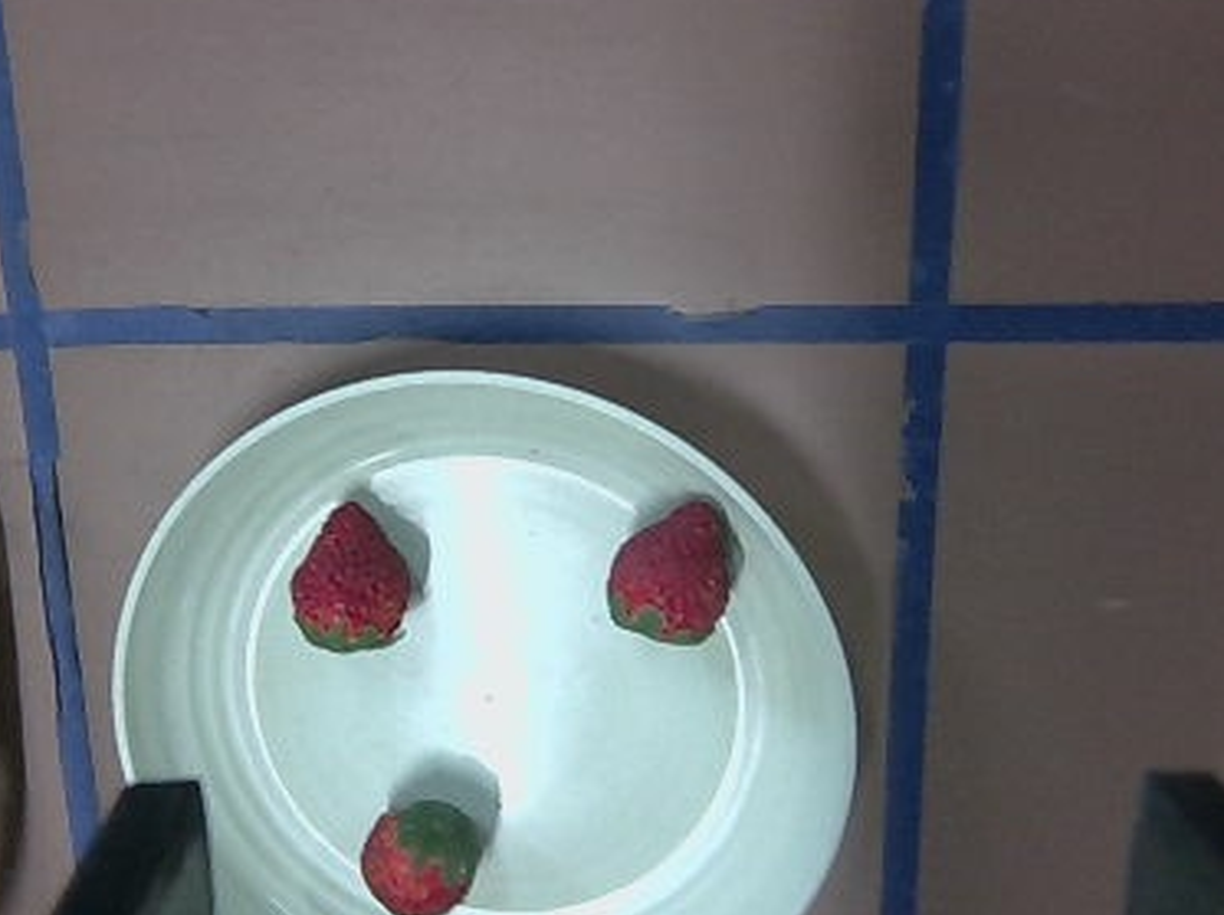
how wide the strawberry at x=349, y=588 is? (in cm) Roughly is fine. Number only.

3

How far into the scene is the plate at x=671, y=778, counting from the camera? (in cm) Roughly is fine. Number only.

41

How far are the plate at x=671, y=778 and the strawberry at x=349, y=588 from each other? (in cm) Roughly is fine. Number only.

10

